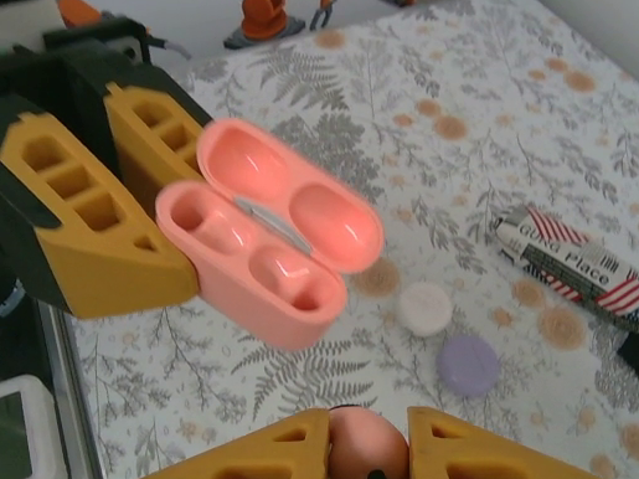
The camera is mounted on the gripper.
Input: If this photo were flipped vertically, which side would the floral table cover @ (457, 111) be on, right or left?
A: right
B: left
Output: A
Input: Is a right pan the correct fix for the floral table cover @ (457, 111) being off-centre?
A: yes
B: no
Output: A
